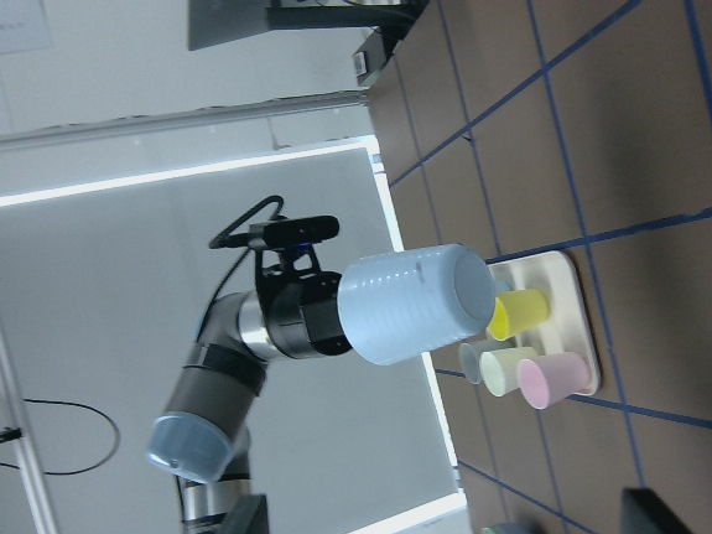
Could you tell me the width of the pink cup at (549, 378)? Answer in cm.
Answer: 6.5cm
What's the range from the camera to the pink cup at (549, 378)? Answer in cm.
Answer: 82.3cm
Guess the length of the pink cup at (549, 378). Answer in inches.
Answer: 4.1in
